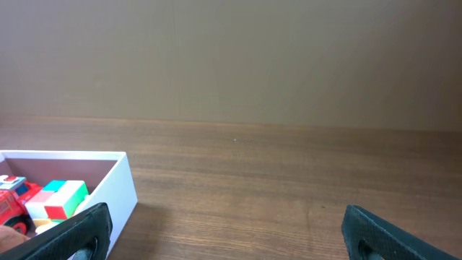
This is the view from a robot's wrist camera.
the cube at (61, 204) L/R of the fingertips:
left
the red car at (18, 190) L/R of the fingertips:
left
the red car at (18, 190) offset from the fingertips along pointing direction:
17 centimetres
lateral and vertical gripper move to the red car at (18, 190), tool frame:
left 28 centimetres, then down 13 centimetres
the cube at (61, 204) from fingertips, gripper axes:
left 21 centimetres, then down 14 centimetres, then forward 15 centimetres
